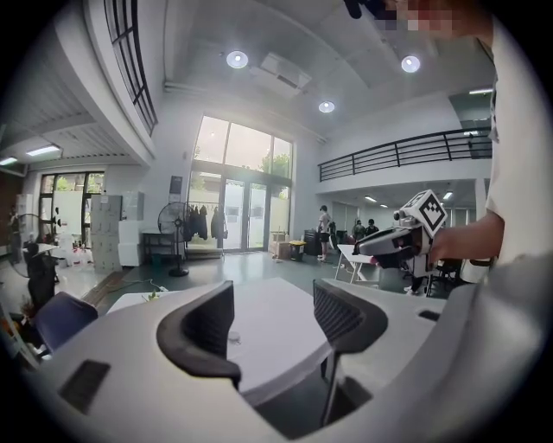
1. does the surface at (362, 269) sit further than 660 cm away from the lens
no
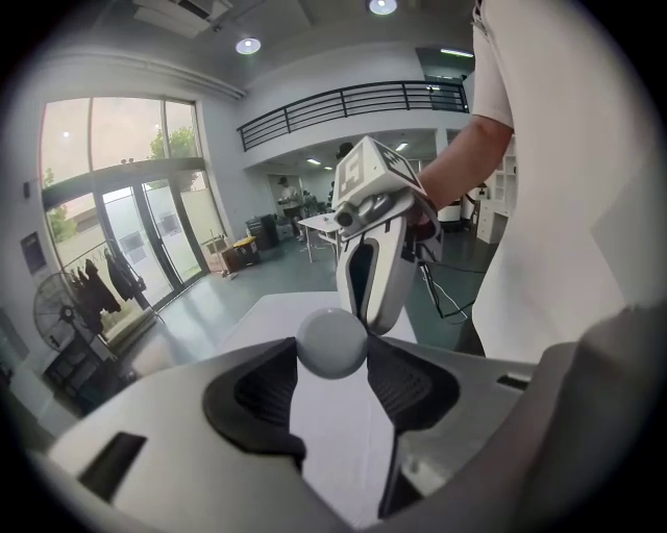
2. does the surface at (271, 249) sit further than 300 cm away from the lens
yes
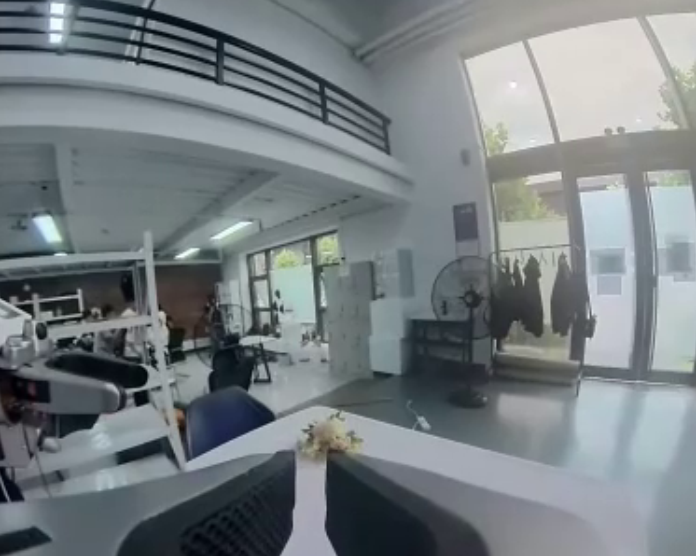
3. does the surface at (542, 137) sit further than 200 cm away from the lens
yes
